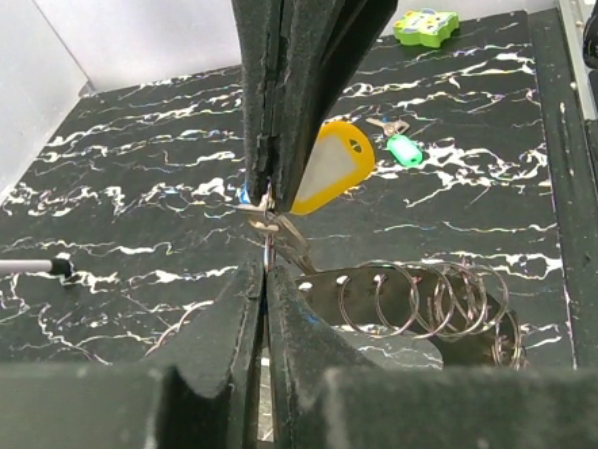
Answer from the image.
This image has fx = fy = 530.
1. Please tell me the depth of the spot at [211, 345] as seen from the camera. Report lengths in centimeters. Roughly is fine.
I'd say 9 centimeters.
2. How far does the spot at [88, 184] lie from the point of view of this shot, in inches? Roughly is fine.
Depth: 27 inches.
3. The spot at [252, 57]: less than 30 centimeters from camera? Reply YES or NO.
YES
